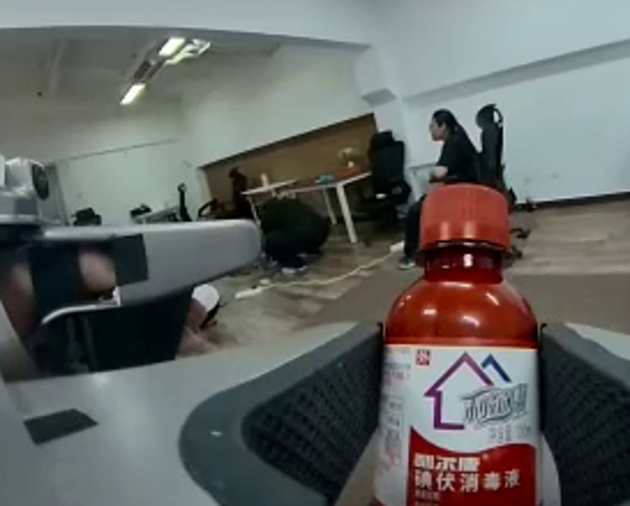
How far does the camera sit from the spot at column 541, row 195? I need it in meters. Digits only. Answer: 3.09
Let me know the depth of the spot at column 282, row 19. I need it in meters. Digits only. Answer: 2.89
depth check: the spot at column 372, row 51 beyond the spot at column 469, row 158? Reply YES or NO. Answer: YES
Need depth of the spot at column 543, row 63 from the camera. I need it in meters. Digits only. Answer: 2.48
Which is nearest the camera out of the spot at column 578, row 95 and the spot at column 285, row 239? Answer: spot at column 578, row 95
